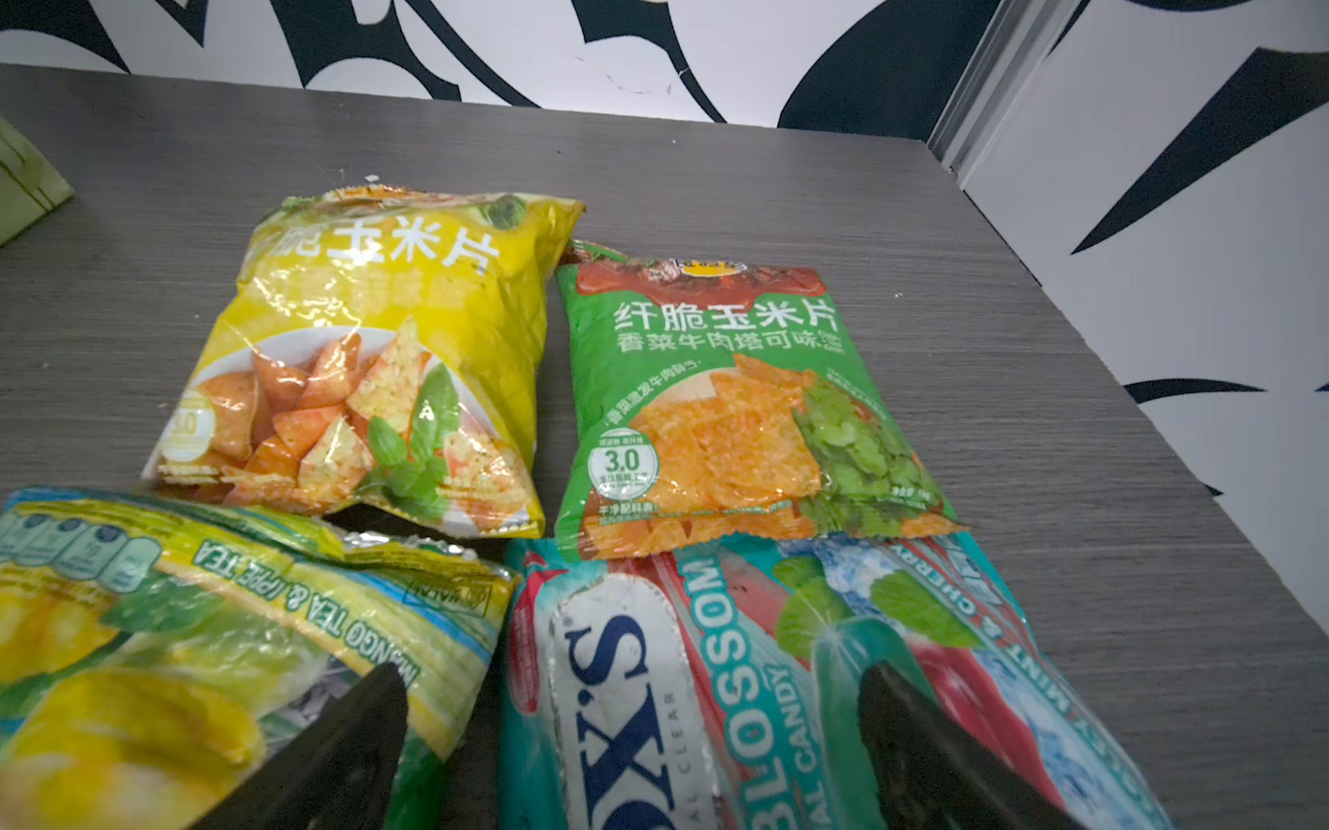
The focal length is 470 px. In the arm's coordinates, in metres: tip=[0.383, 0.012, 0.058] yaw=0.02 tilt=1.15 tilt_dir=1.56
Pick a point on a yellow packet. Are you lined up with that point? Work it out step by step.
Yellow packet: pixel (374, 360)
Going straight down, the gripper lands at: (628, 701)
Error right in the picture ≈ -0.081 m
Error up in the picture ≈ 0.089 m
Picture right, in the arm's axes = (cos(yaw), sin(yaw)) = (cos(0.02), sin(0.02)) = (1.000, 0.020)
Picture up, in the arm's axes = (-sin(yaw), cos(yaw)) = (-0.020, 1.000)
Move = error right × picture right + error up × picture up = -0.081 × (1.000, 0.020) + 0.089 × (-0.020, 1.000) = (-0.083, 0.087) m
Goal = tip + move = (0.383, 0.012) + (-0.083, 0.087) = (0.300, 0.099) m
Length of the move = √((-0.083)² + 0.087²) = 0.120 m
Lined up (within 0.02 m)? 0.120 ≥ 0.02, so no
